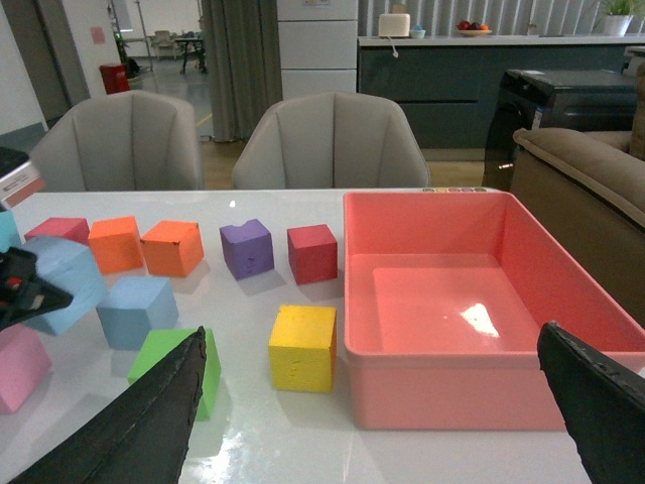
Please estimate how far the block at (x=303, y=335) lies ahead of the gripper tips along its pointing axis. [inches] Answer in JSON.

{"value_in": 8.5}

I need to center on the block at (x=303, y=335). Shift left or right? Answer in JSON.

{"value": "left"}

